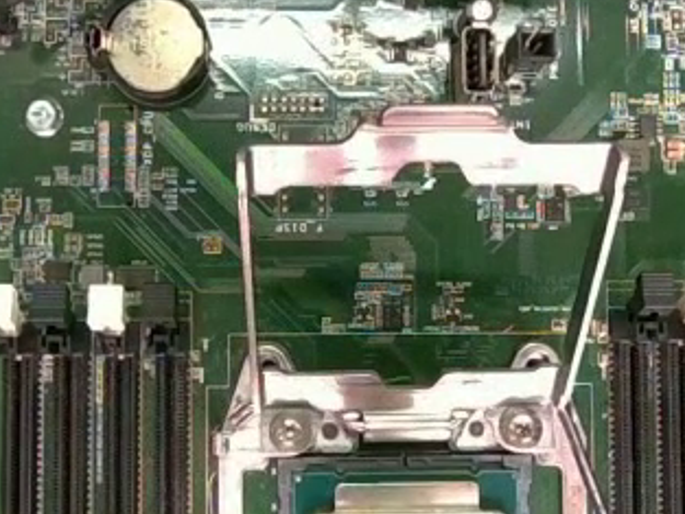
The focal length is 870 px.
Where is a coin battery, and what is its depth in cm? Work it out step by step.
Location: (152, 42)
Endpoints: (114, 7), (199, 92)
Apparent size = √((199 − 114)² + (92 − 7)²) = 120 px
Real size ≈ 2.4 cm
Depth = focal length × real size / apparent size = 870 × 2.4 / 120 = 17.4 cm
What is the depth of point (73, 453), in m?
0.174
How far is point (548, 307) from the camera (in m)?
0.182
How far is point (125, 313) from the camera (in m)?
0.166
